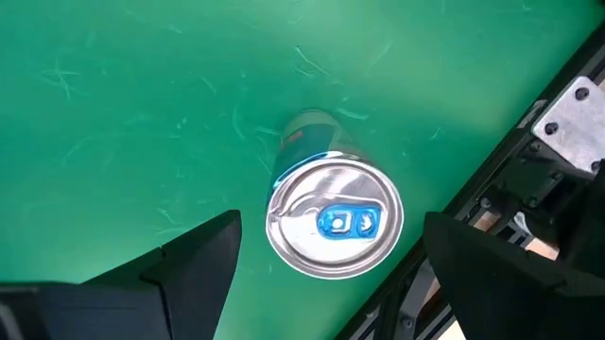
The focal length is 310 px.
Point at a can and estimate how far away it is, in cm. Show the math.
Location: (335, 206)
Endpoints: (274, 249), (369, 161)
Span in the image = sqrt((369 - 274)^2 + (249 - 161)^2) = 129 px
Physical span ≈ 5.6 cm
Depth = focal length * physical span / span in the image = 310 * 5.6 / 129 = 13.5 cm
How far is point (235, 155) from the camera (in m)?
0.245
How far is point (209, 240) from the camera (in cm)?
7.9
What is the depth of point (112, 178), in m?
0.246
